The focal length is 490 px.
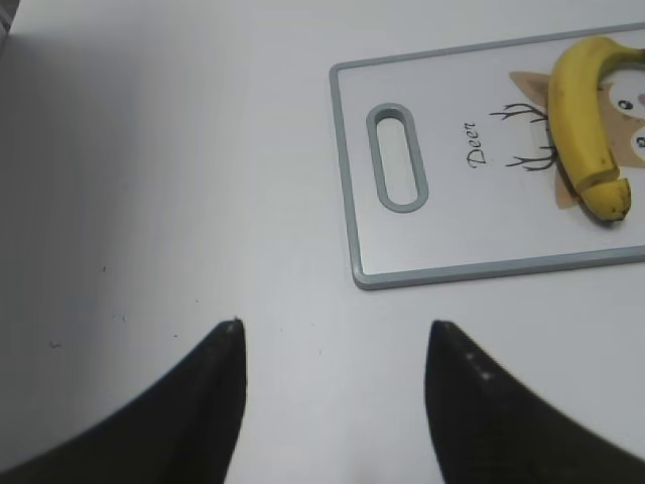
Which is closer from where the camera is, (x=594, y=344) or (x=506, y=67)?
(x=594, y=344)

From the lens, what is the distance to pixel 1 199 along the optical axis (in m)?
0.426

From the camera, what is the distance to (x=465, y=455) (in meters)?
0.092

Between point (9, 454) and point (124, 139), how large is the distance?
257 millimetres

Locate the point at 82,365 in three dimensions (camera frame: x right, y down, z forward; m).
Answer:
(-0.172, 0.099, 0.352)

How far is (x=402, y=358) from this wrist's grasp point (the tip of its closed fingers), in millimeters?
229

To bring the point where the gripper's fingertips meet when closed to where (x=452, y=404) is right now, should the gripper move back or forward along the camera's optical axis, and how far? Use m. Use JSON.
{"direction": "back", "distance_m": 0.022}

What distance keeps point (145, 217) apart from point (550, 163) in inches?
12.84

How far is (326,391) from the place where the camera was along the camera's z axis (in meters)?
0.330

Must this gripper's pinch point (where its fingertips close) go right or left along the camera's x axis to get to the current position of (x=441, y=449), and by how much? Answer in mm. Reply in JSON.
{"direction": "right", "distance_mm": 23}

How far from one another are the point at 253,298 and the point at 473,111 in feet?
0.788

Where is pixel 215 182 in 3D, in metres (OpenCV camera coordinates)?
(-0.093, -0.036, 0.416)

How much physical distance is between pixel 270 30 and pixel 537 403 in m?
0.476

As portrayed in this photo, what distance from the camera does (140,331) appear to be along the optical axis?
1.183 feet

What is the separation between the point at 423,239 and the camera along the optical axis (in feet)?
1.215

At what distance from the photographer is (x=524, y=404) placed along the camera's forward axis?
3.22 inches

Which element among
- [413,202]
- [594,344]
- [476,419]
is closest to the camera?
[476,419]

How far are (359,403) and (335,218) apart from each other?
0.139 m

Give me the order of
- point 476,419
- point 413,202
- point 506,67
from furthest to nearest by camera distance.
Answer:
point 506,67
point 413,202
point 476,419

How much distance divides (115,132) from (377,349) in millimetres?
302

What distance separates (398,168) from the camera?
40.3 cm

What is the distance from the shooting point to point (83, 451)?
6.8cm

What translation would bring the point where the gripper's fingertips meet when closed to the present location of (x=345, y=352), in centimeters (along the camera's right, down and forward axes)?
(1.1, 5.5, 22.1)

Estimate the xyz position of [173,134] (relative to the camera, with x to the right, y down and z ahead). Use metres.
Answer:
(-0.136, -0.081, 0.443)

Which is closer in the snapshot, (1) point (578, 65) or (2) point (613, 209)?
(2) point (613, 209)

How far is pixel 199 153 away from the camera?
0.431m

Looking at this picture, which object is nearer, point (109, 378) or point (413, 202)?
point (109, 378)
